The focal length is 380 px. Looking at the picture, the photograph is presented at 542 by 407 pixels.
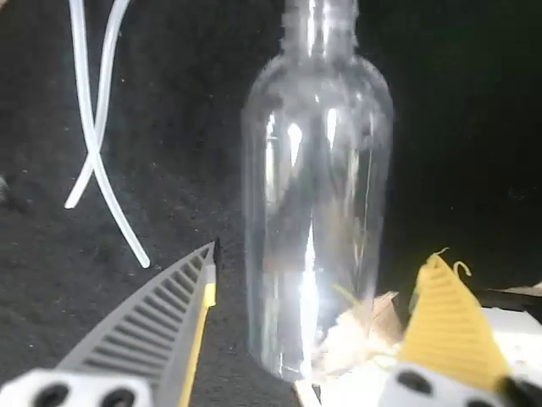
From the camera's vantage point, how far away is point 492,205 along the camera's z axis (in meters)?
0.145

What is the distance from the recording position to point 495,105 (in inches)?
5.21

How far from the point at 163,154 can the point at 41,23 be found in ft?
0.190

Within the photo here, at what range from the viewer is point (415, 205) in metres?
0.147

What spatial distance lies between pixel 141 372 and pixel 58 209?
100mm

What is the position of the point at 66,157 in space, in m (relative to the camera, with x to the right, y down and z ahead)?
(-0.074, -0.016, 0.148)

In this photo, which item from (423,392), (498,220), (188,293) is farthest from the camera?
(498,220)

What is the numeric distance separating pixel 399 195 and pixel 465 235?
0.031 meters

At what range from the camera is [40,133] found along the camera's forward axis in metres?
0.145

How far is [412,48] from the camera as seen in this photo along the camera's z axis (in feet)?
0.417

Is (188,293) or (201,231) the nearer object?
(188,293)

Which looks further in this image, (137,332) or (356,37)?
(356,37)

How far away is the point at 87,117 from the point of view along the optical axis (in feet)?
0.463

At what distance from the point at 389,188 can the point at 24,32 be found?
140 millimetres

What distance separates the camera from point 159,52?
131mm

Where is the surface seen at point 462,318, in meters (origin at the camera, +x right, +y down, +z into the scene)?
(0.049, 0.029, 0.094)

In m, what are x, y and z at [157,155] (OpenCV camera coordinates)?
(-0.039, -0.016, 0.146)

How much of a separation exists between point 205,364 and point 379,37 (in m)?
0.157

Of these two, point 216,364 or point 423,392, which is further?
point 216,364

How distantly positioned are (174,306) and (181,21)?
0.296ft

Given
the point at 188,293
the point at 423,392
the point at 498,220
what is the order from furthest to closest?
the point at 498,220
the point at 188,293
the point at 423,392

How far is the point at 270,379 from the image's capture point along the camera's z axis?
0.609 ft

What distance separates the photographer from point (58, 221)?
15.9 centimetres
